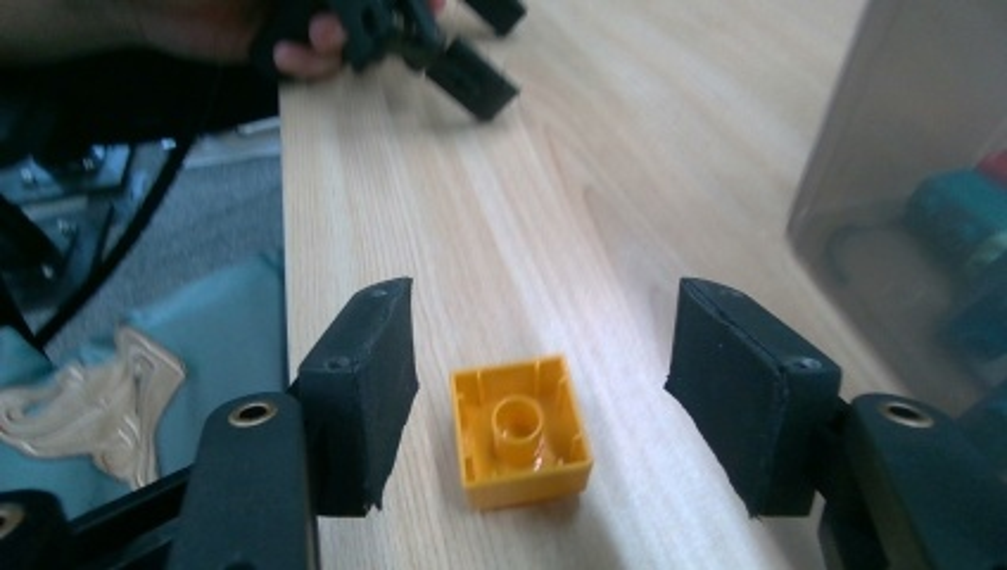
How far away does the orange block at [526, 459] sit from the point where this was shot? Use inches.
approx. 5.1 in
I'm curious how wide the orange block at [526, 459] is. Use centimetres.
approx. 3.1 cm
